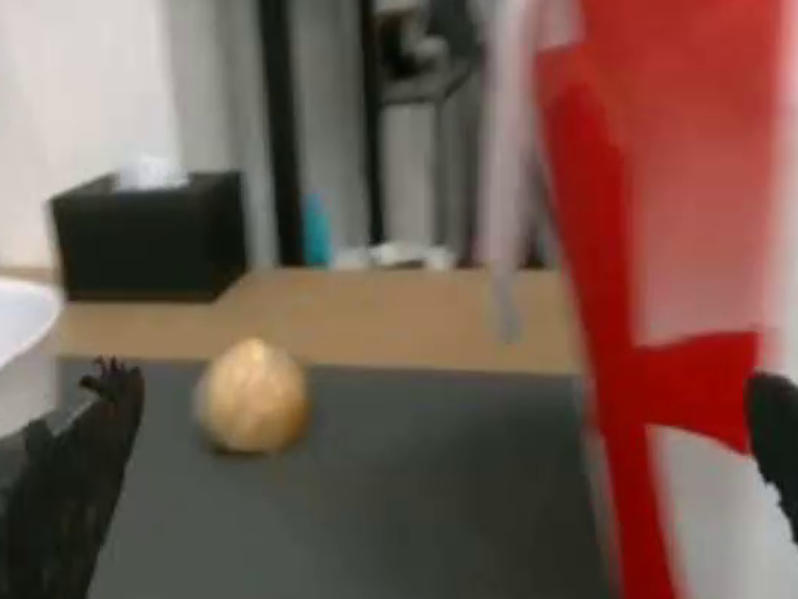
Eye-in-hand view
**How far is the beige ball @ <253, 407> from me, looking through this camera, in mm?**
The camera is 537 millimeters from the beige ball @ <253, 407>.

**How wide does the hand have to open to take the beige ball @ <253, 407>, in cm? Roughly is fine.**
About 8 centimeters.

